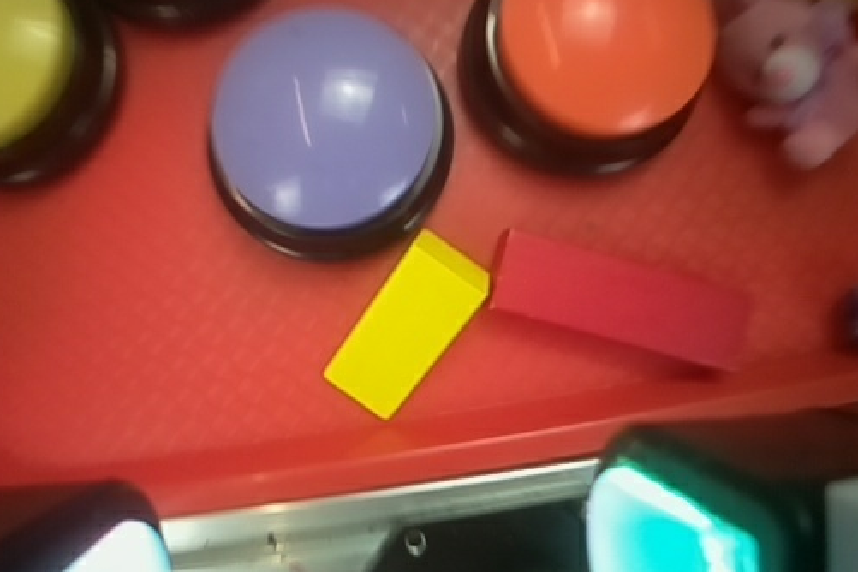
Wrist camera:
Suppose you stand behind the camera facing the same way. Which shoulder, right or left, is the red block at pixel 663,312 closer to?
right
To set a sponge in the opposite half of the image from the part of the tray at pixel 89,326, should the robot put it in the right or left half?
right
